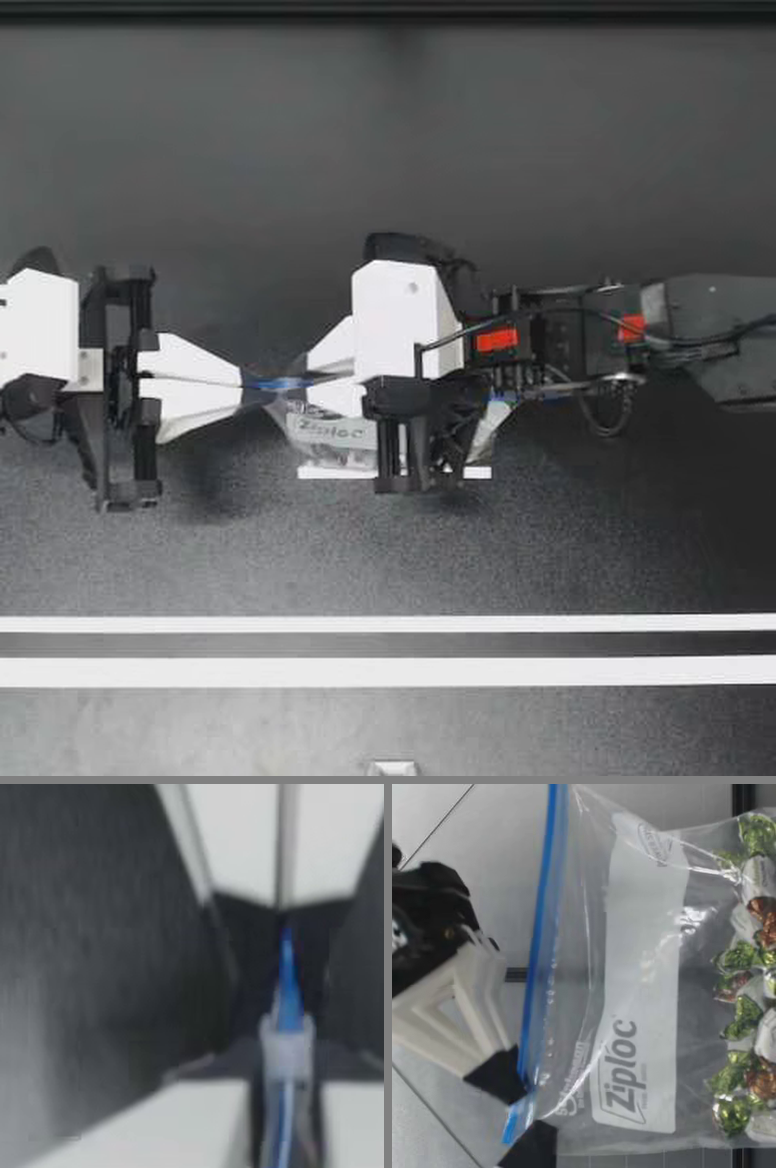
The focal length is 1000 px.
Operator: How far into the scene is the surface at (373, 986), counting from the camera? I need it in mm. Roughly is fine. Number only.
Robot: 325
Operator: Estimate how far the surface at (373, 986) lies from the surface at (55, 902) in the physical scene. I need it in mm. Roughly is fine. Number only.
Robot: 108
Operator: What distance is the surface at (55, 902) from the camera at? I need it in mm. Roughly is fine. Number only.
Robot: 332
